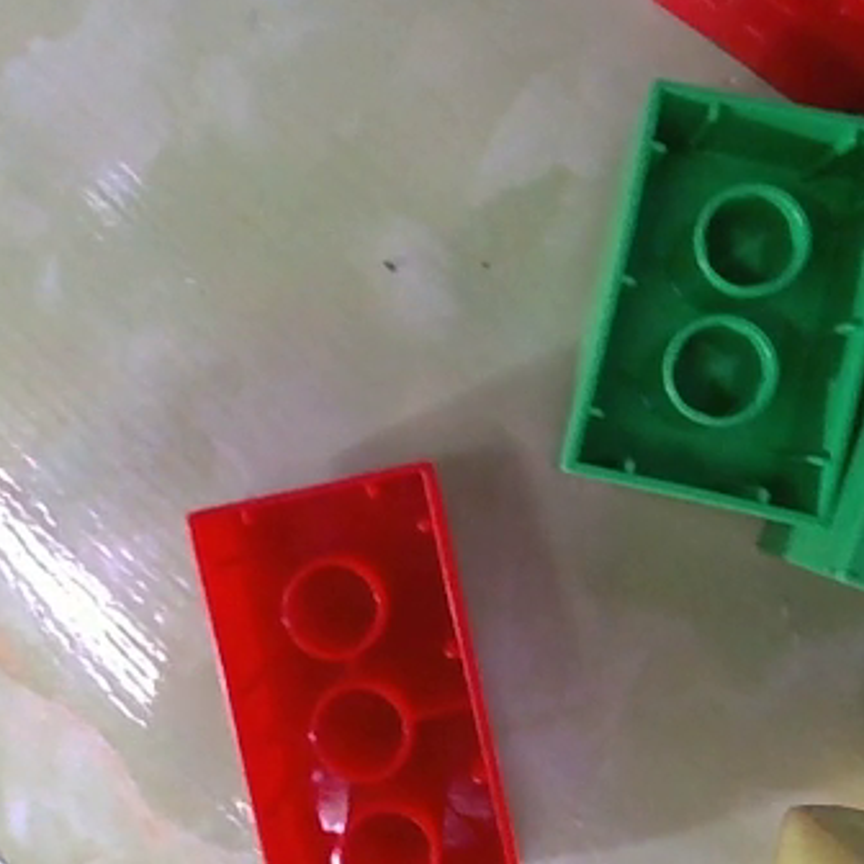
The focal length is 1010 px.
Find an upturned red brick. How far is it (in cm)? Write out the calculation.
Position in the image: (358, 726)
Opposite edges: (243, 762), (484, 710)
Apparent span = √((484 − 243)² + (762 − 710)²) = 247 px
True span ≈ 3.2 cm
Distance from the camera = focal length × true span / apparent span = 1010 × 3.2 / 247 = 13.1 cm
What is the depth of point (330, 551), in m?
0.129
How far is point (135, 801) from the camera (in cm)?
15.2
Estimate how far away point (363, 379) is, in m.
0.146
